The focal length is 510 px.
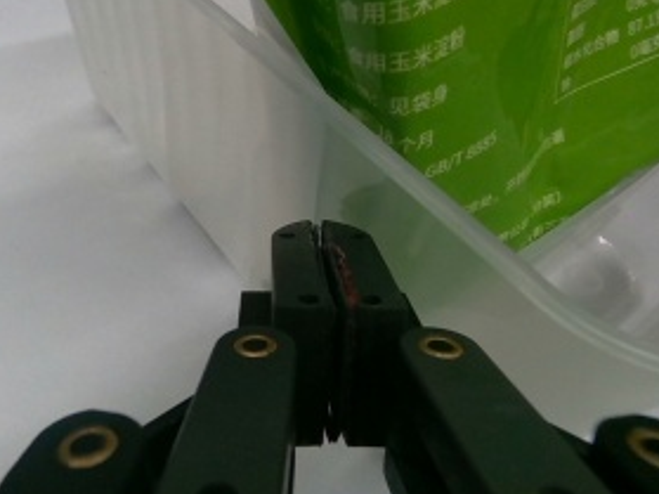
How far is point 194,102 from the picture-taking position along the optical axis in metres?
0.132

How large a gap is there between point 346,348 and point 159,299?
0.333ft

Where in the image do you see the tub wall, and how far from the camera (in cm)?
(239,131), 12.1 cm

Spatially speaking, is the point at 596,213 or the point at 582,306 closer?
the point at 582,306

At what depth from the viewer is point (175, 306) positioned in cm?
16.1

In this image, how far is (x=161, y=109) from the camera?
15.3cm

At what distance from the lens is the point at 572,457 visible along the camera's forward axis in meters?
0.055

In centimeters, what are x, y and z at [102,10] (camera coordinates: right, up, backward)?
(-7.3, 7.6, -15.4)

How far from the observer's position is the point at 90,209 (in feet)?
0.584

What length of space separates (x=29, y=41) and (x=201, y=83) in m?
0.174

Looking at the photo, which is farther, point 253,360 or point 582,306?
point 582,306

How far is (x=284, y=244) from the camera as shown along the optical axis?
0.303ft

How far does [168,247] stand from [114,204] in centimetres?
2.9

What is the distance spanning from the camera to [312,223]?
0.326ft

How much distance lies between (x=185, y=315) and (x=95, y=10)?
0.105 metres

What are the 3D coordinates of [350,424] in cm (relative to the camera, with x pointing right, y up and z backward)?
(0.3, -2.7, -8.1)

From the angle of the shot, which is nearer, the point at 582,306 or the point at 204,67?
the point at 204,67

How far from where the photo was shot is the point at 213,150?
0.137 m

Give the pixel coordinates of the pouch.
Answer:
(478, 74)
